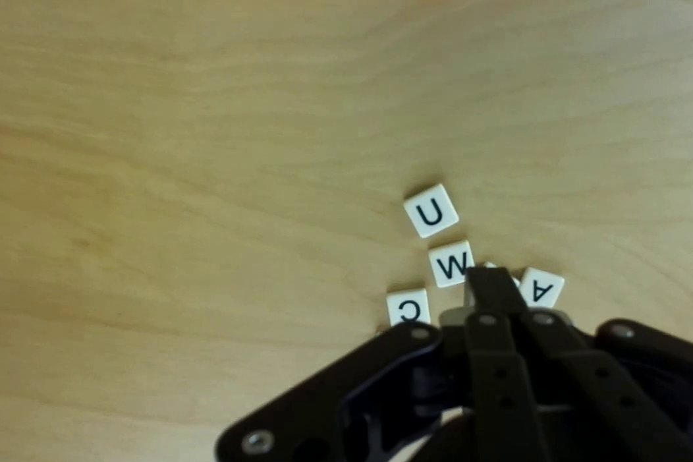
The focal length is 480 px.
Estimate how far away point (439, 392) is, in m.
0.124
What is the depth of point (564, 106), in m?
0.195
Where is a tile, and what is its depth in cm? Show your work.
Pixel: (430, 209)
Edge pixels: (422, 192), (440, 230)
Span in the image = √((440 - 422)² + (230 - 192)²) = 42 px
Real span ≈ 1.9 cm
Distance from the camera = focal length · real span / span in the image = 480 · 1.9 / 42 = 21.7 cm
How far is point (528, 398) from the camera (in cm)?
9.1
